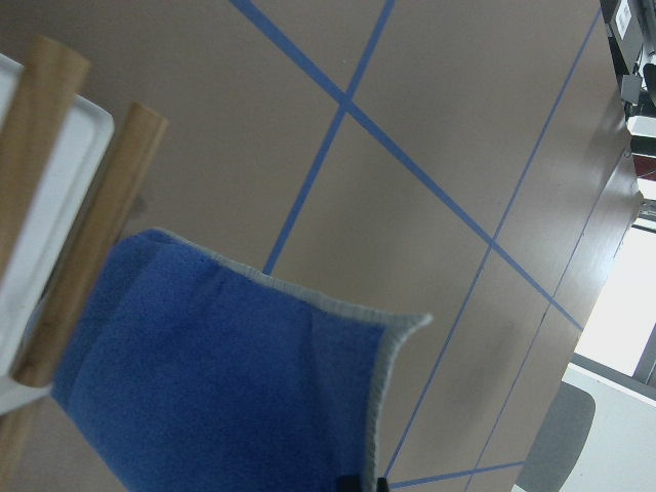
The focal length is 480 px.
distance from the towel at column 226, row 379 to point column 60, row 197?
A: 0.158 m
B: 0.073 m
A
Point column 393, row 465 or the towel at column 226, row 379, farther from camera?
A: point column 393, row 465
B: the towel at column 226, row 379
A
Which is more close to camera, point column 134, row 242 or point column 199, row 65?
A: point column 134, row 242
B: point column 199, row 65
A
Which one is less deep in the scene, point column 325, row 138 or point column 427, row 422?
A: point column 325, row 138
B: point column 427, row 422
A
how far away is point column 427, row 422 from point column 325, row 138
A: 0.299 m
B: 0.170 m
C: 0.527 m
C
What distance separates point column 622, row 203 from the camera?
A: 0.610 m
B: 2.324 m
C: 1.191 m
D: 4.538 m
C
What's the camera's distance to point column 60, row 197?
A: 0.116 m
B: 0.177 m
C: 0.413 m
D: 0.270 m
D
